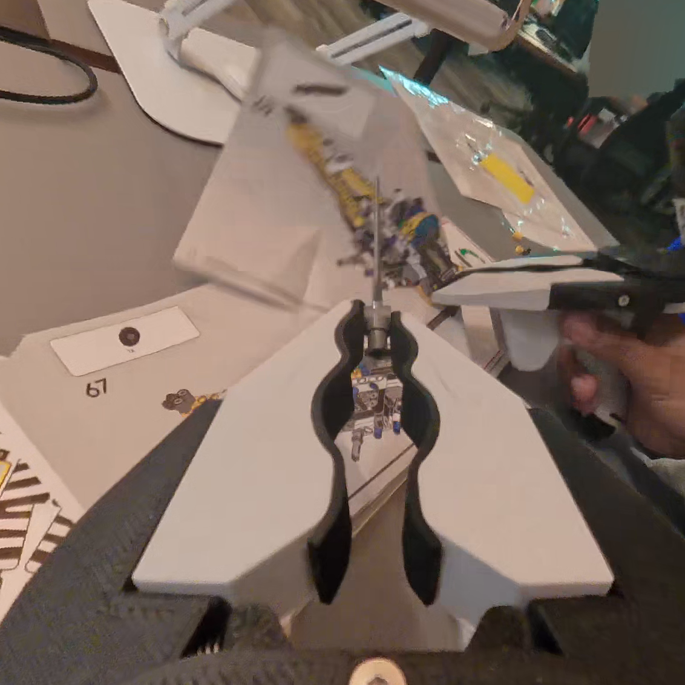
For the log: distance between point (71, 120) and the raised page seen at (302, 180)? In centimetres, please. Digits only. 13.1
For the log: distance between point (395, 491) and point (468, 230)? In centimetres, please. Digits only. 30.3
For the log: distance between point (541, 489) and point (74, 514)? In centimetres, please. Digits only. 14.6
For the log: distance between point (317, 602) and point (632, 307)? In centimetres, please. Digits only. 20.5
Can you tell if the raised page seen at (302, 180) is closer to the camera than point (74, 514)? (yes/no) No.
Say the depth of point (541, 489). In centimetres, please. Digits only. 7.4
